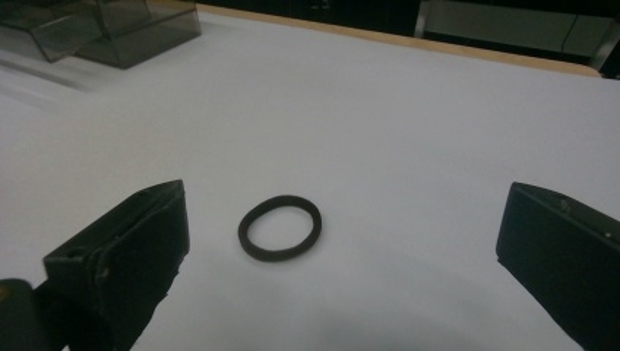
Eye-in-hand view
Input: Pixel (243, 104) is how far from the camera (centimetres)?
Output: approximately 30.8 cm
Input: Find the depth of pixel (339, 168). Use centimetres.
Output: approximately 23.8 cm
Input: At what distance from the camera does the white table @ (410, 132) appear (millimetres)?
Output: approximately 274 mm
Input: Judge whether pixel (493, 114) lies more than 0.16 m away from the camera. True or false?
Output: true
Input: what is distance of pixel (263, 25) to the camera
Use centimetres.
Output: approximately 48.0 cm
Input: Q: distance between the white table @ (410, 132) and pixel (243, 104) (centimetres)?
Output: approximately 15.8 cm
